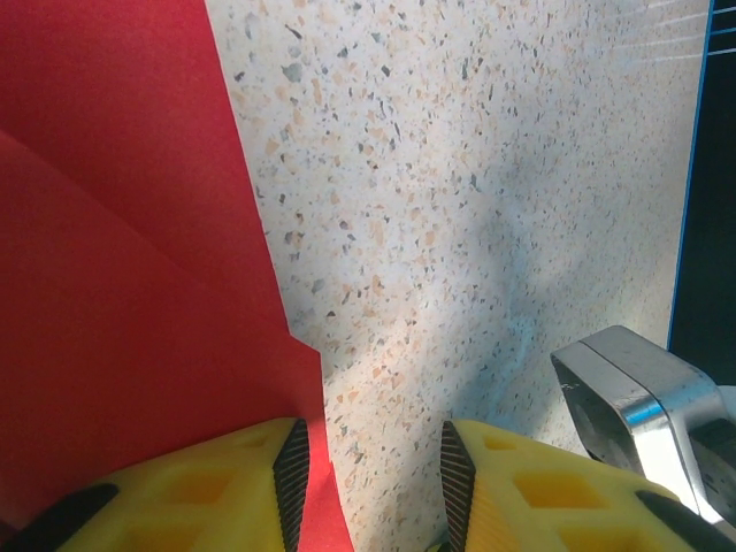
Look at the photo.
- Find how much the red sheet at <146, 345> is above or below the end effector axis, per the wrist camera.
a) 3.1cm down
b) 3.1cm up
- b) 3.1cm up
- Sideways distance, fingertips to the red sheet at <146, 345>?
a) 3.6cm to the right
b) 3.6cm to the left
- b) 3.6cm to the left
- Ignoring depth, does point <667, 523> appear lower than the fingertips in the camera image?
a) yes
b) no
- a) yes
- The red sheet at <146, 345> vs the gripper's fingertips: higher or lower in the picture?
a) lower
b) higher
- b) higher
